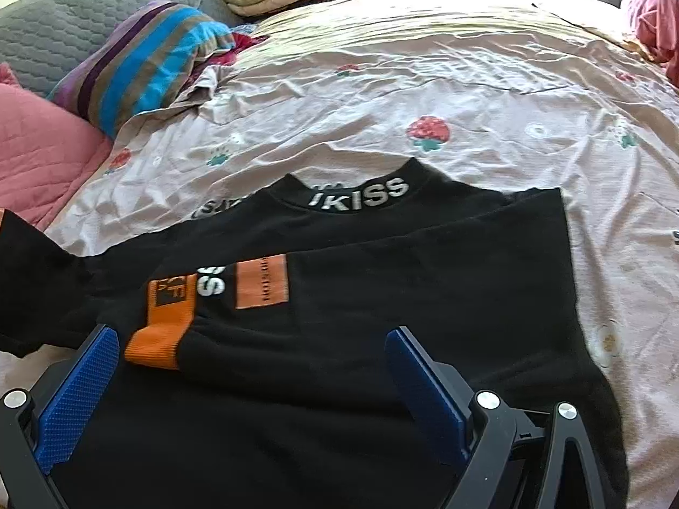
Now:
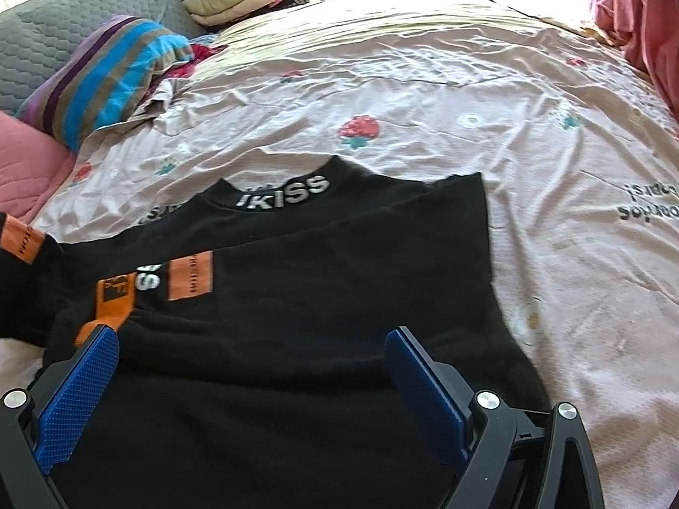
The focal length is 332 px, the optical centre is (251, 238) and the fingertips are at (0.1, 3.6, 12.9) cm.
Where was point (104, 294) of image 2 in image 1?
[157, 297]
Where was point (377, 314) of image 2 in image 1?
[469, 332]
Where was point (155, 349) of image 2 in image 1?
[227, 366]
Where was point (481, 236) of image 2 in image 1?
[565, 254]
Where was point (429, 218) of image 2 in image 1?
[515, 233]
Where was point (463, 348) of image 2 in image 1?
[554, 370]
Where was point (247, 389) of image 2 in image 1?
[336, 413]
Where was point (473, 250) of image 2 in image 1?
[559, 269]
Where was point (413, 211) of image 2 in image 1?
[500, 224]
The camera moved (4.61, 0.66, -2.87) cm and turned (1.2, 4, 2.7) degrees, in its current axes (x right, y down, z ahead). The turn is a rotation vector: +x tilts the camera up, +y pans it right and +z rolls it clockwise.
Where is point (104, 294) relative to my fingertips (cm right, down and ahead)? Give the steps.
In image 1: (157, 297)
Lens distortion: too large to triangulate
Depth by eye ≈ 30.6 cm
Right of the camera ≈ -14.8 cm
Down from the camera ≈ 5.6 cm
Offset = (right, down, depth) − fingertips = (-14.8, 5.6, 30.6) − (0.1, 3.6, 12.9) = (-14.9, 2.0, 17.7) cm
Between the fingers? no
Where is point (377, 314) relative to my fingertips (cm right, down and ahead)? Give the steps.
In image 1: (469, 332)
Lens distortion: too large to triangulate
Depth by eye ≈ 21.0 cm
Right of the camera ≈ 8.6 cm
Down from the camera ≈ 5.2 cm
Offset = (right, down, depth) − fingertips = (8.6, 5.2, 21.0) − (0.1, 3.6, 12.9) = (8.5, 1.6, 8.1) cm
Between the fingers? no
